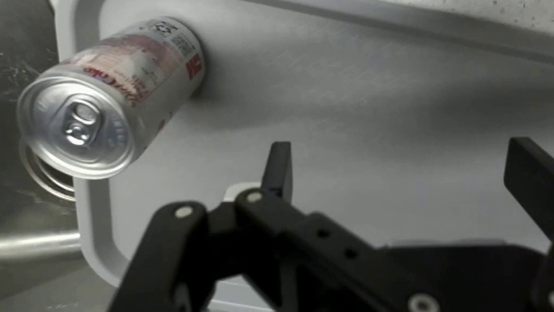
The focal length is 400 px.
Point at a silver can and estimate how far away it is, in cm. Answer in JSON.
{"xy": [98, 105], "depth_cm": 18.0}
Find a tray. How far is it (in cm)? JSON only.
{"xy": [397, 88], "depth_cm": 28.2}
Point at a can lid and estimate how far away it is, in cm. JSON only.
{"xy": [76, 130], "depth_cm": 18.4}
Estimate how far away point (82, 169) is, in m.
0.195
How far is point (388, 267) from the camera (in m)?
0.078
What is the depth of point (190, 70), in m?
0.244
